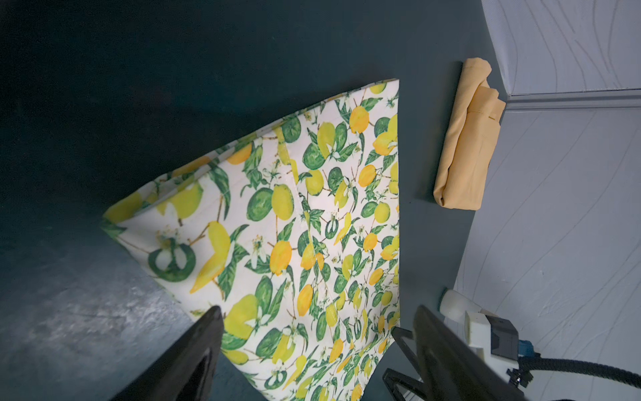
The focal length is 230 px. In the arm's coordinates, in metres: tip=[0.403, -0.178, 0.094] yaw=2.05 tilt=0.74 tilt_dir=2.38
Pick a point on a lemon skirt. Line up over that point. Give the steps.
Lemon skirt: at (263, 231)
Going straight down, the gripper lands at: (255, 269)
Gap right in the image ≈ 0.008 m
Gap up in the image ≈ 0.020 m
Image right, in the arm's axes = (cos(yaw), sin(yaw)) = (cos(2.05), sin(2.05)) = (-0.461, 0.887)
Image up, in the arm's axes = (-sin(yaw), cos(yaw)) = (-0.887, -0.461)
Move = gap right · image right + gap up · image up = 0.008 · (-0.461, 0.887) + 0.020 · (-0.887, -0.461) = (-0.021, -0.002) m
New position = tip + move = (0.403, -0.178) + (-0.021, -0.002) = (0.382, -0.180) m
Length of the move = √((-0.021)² + (-0.002)²) = 0.021 m
Lined up before the move (within 0.02 m)? 0.021 ≥ 0.02, so no
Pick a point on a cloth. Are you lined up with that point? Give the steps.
Cloth: at (472, 131)
Going straight down, the gripper lands at: (255, 269)
Gap right in the image ≈ 0.362 m
Gap up in the image ≈ 0.076 m
Image right, in the arm's axes = (cos(yaw), sin(yaw)) = (cos(2.05), sin(2.05)) = (-0.461, 0.887)
Image up, in the arm's axes = (-sin(yaw), cos(yaw)) = (-0.887, -0.461)
Move = gap right · image right + gap up · image up = 0.362 · (-0.461, 0.887) + 0.076 · (-0.887, -0.461) = (-0.234, 0.286) m
New position = tip + move = (0.403, -0.178) + (-0.234, 0.286) = (0.169, 0.108) m
Length of the move = √((-0.234)² + 0.286²) = 0.370 m
Lined up (within 0.02 m)? 0.370 ≥ 0.02, so no
